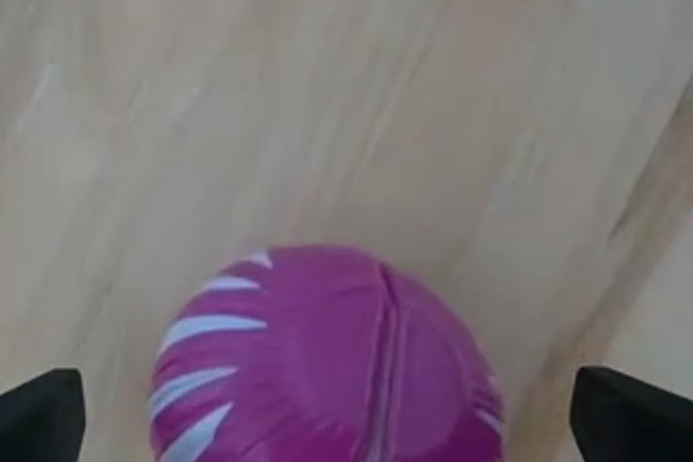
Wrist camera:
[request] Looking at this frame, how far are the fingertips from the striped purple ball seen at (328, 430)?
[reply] That's about 1.7 centimetres.
